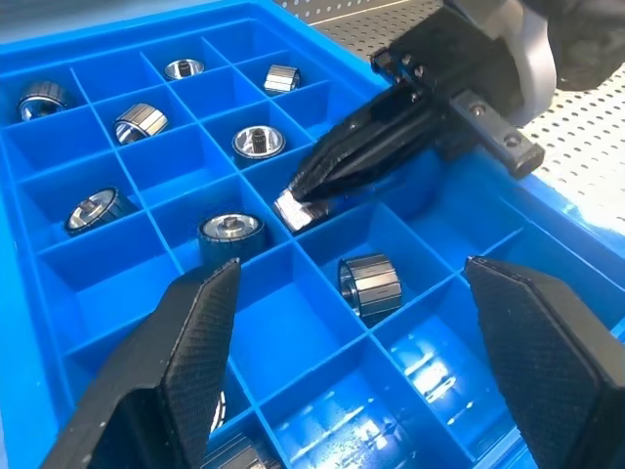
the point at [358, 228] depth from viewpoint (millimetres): 205
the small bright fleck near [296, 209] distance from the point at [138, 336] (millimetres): 133
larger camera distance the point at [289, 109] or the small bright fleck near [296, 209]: point at [289, 109]
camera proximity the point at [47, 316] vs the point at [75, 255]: point at [47, 316]
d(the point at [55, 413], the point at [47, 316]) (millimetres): 46
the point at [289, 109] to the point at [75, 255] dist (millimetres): 164
